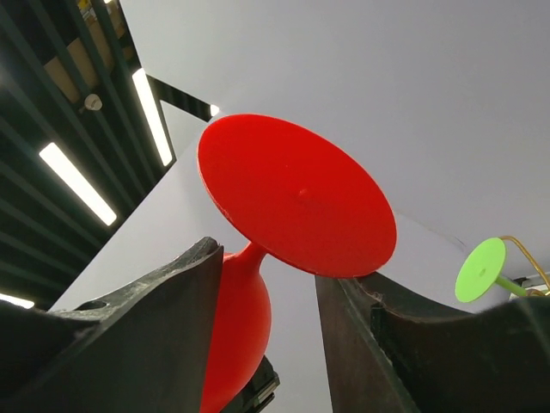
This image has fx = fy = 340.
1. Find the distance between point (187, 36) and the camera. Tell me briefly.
Roughly 81.0 centimetres from the viewpoint.
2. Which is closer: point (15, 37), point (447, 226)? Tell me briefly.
Should be point (447, 226).
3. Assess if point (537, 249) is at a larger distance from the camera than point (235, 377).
Yes
